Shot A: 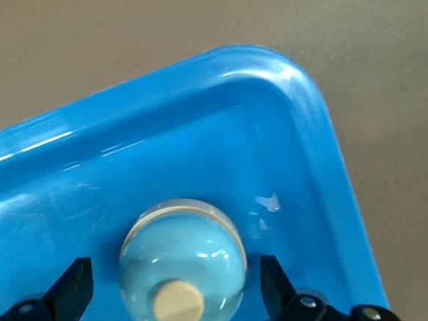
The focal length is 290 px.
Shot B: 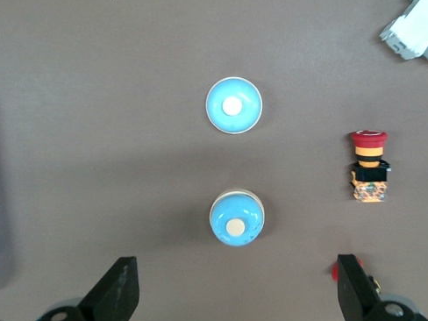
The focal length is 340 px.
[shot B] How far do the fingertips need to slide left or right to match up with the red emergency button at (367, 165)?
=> Roughly 129 mm right.
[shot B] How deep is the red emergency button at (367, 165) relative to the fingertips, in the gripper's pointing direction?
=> That'd be 204 mm.
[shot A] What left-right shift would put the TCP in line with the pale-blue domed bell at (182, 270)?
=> 5 mm right, roughly.
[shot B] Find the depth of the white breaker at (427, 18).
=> Its depth is about 339 mm.
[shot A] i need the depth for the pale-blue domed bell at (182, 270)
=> Roughly 117 mm from the viewpoint.
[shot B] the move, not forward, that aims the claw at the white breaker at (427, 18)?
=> 181 mm right and 158 mm up in the tool frame.
